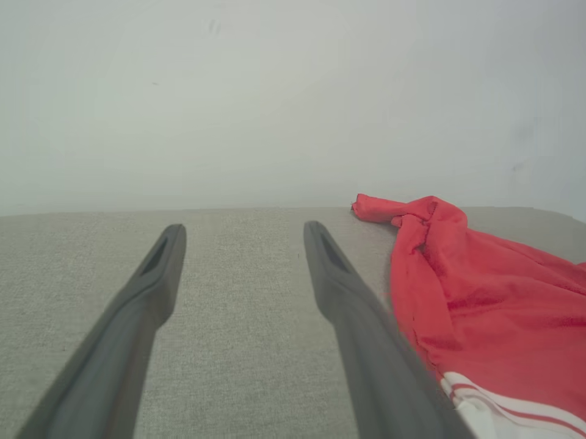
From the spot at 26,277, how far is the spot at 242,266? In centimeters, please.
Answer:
It's about 21.2 centimeters.
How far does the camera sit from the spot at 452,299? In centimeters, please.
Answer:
I'd estimate 29.2 centimeters.
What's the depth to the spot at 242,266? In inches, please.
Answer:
Looks like 12.4 inches.
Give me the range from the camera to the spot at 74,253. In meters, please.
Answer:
The camera is 0.298 meters from the spot at 74,253.
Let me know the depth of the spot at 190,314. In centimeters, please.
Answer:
About 24.8 centimeters.
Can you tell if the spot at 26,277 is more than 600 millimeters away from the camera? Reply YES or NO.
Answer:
NO
